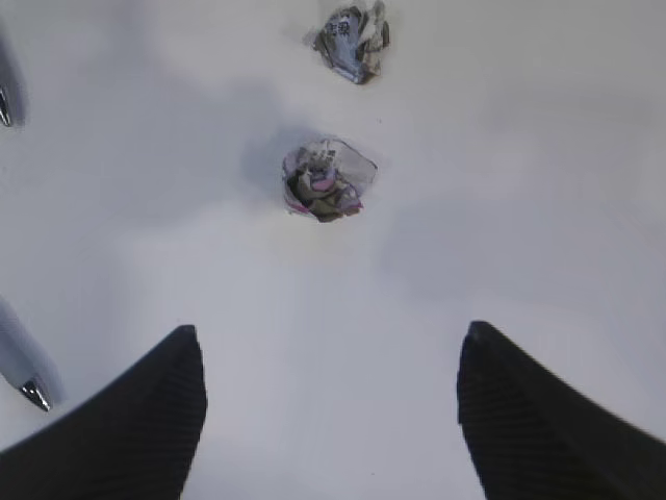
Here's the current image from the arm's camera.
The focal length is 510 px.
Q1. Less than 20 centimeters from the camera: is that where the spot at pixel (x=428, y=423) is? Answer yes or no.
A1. no

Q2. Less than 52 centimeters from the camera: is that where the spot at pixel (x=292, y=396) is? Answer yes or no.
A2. yes

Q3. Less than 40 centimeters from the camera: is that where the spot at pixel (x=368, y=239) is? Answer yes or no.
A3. yes

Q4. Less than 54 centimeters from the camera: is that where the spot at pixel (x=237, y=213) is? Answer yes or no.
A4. yes

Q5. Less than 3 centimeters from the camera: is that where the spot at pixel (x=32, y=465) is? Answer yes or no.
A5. no

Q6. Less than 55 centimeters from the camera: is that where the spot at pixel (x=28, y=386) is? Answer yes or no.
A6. yes

